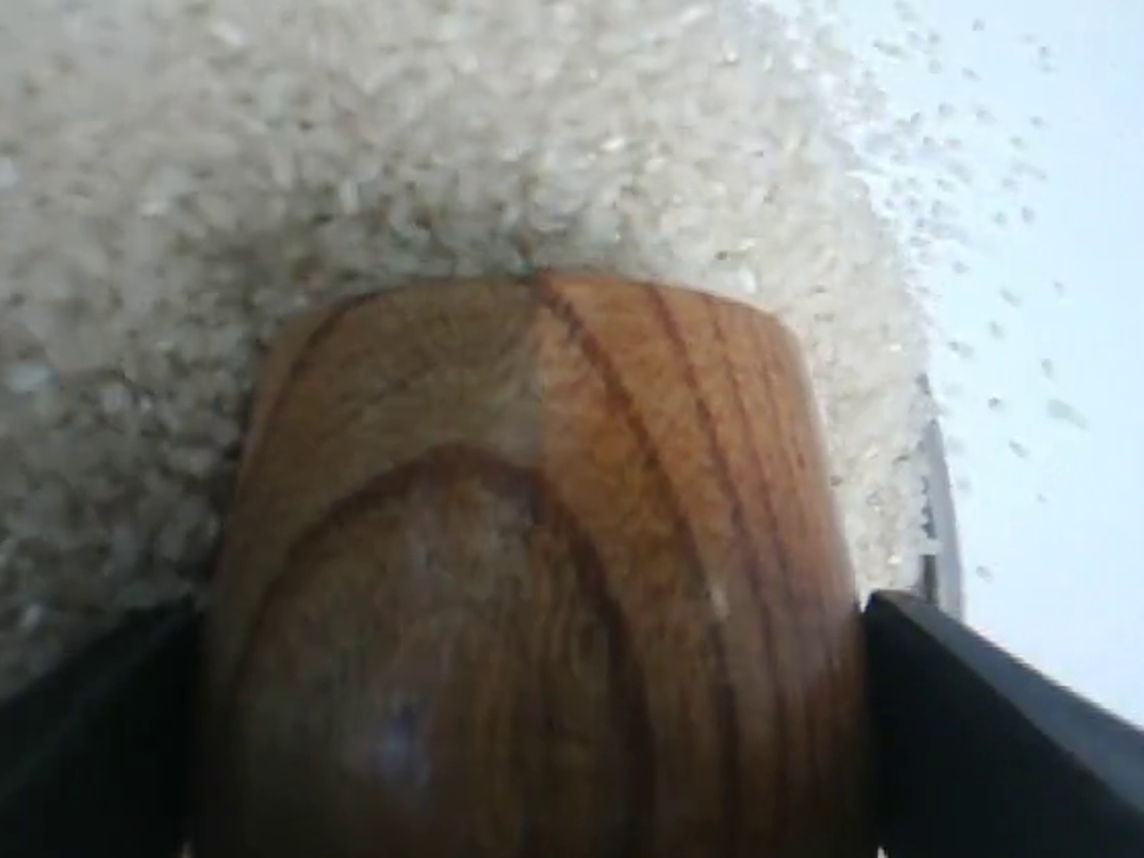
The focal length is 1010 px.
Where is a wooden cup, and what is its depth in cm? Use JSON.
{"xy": [539, 635], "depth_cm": 8.0}
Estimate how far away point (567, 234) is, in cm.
13.7
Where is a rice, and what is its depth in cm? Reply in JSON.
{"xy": [172, 244], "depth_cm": 10.8}
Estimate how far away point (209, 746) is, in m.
0.092
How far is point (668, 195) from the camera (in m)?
0.147
